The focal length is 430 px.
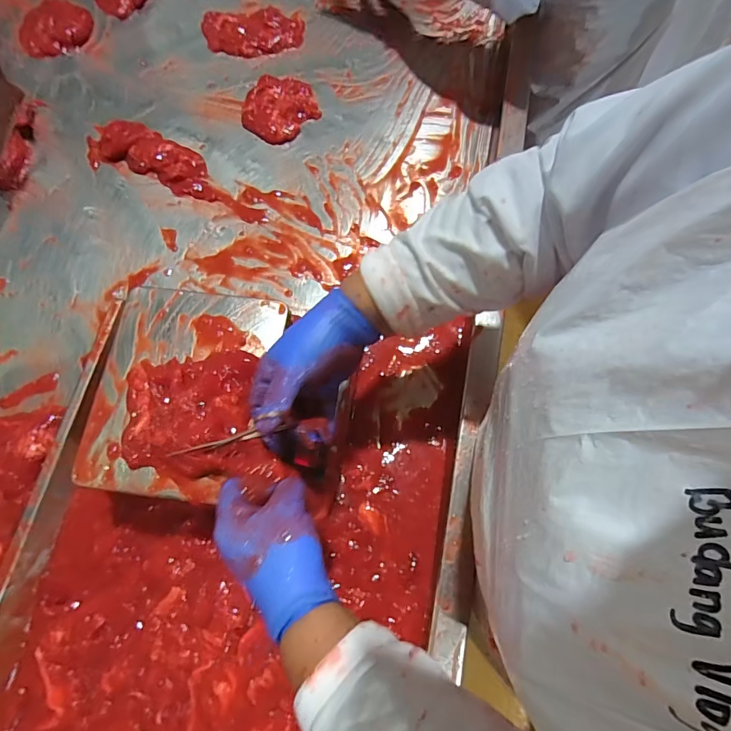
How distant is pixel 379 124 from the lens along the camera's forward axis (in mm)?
715

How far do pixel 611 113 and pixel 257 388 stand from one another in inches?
14.01

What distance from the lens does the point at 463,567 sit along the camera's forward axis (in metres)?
0.475

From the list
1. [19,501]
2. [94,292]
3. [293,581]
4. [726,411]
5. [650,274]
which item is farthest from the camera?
[94,292]

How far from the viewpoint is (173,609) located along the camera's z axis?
0.494 metres

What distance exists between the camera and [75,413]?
53.3 cm

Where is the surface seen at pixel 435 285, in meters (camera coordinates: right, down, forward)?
(0.061, -0.069, 0.372)

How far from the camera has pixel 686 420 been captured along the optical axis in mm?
171

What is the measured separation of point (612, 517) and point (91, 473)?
0.462 m

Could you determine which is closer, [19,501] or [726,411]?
[726,411]

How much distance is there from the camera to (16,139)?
0.687 meters

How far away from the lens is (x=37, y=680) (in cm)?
48.1

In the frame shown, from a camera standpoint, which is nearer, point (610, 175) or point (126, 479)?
point (610, 175)

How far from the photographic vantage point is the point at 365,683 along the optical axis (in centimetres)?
27.3

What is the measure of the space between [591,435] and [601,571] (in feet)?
0.199

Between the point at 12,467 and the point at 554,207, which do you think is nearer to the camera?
the point at 554,207

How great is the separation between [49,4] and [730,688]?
3.838 ft

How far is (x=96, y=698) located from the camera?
476mm

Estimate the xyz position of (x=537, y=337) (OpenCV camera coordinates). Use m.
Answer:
(0.118, -0.020, 0.297)

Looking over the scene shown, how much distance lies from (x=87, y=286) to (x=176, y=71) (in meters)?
0.423

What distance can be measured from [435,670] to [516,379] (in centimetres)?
21.2

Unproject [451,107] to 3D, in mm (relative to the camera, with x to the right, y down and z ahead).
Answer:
(144, -431, 719)

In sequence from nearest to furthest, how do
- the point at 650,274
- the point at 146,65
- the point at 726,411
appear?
the point at 726,411 < the point at 650,274 < the point at 146,65
